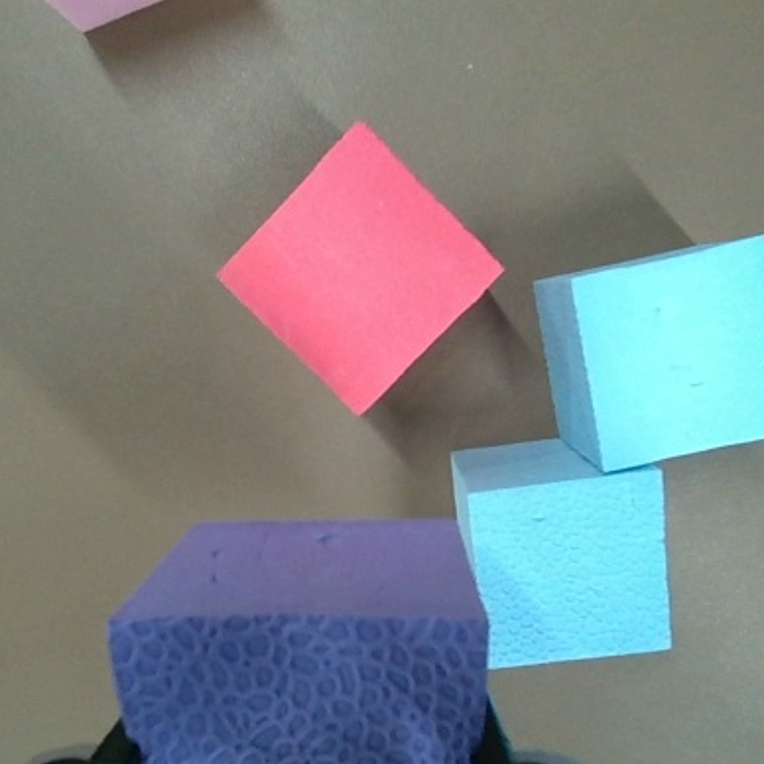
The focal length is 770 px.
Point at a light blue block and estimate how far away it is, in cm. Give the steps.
Location: (670, 361)
Endpoints: (654, 257), (692, 450)
Apparent size = √((692 - 654)² + (450 - 257)²) = 197 px
Actual size ≈ 5.9 cm
Depth = focal length × actual size / apparent size = 770 × 5.9 / 197 = 23.1 cm
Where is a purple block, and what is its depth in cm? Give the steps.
Location: (300, 664)
Endpoints: (124, 719), (482, 713)
Apparent size = √((482 - 124)² + (719 - 713)²) = 358 px
Actual size ≈ 5.9 cm
Depth = focal length × actual size / apparent size = 770 × 5.9 / 358 = 12.7 cm
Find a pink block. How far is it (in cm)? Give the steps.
Location: (361, 270)
Endpoints: (285, 342), (432, 196)
Apparent size = √((432 - 285)² + (342 - 196)²) = 207 px
Actual size ≈ 6.0 cm
Depth = focal length × actual size / apparent size = 770 × 6.0 / 207 = 22.3 cm
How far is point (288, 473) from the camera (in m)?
0.297
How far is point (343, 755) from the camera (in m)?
0.125
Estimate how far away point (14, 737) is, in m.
0.322
